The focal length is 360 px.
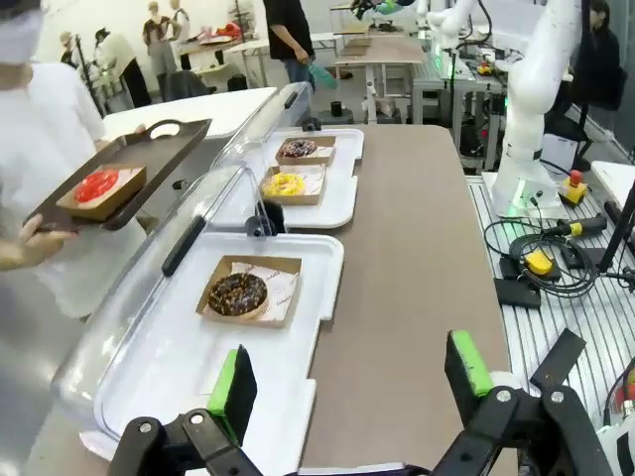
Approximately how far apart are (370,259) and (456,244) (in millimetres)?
163

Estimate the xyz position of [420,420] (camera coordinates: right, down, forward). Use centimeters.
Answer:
(12.5, 21.4, 38.6)

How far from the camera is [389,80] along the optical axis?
15.754 ft

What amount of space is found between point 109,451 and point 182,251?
285mm

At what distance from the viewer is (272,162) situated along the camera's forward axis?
2.959 ft

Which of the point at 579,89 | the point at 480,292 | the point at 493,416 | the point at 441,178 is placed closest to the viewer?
the point at 493,416

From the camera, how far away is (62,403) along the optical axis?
0.27 meters

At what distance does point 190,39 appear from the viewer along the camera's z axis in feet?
13.08

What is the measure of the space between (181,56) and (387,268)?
4.53m

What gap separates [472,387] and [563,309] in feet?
2.36

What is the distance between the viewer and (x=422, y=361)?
0.45 meters

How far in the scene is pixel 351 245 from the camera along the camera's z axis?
64.3 centimetres

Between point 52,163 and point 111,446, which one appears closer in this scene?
point 111,446

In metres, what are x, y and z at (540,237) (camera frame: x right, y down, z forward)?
(0.566, -0.015, 0.790)

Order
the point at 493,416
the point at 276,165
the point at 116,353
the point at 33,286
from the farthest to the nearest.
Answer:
the point at 33,286 → the point at 276,165 → the point at 116,353 → the point at 493,416

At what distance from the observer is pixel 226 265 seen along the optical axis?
0.60m

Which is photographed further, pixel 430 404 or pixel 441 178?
pixel 441 178

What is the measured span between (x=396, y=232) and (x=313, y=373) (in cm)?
32.0

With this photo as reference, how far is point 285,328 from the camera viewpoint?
509 mm

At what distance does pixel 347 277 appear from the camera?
22.95 inches

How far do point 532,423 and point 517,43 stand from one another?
8.682 ft

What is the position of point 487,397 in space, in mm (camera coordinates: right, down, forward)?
(51, 46, 92)

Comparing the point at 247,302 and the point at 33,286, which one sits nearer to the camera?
the point at 247,302
